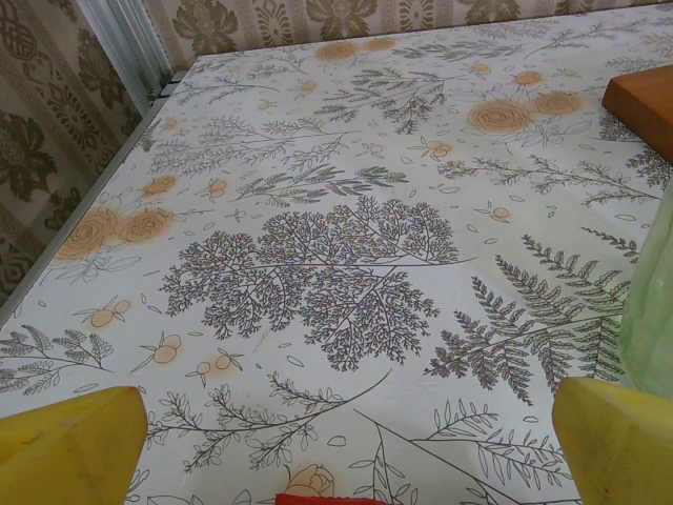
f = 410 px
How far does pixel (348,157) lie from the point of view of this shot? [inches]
10.7
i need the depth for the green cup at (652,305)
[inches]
5.3
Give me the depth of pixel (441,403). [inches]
6.2
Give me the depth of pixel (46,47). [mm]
343
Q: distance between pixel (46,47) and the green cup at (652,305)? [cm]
45.1
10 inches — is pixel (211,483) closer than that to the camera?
yes
